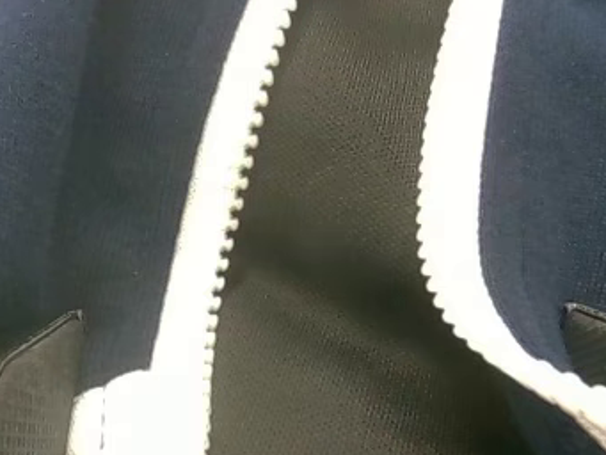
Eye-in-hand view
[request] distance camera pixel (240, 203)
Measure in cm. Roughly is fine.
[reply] Around 11 centimeters.
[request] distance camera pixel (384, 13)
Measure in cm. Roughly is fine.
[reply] Around 13 centimeters.
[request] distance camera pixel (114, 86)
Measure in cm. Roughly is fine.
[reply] Around 11 centimeters.
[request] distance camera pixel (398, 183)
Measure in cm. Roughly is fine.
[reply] Around 11 centimeters.
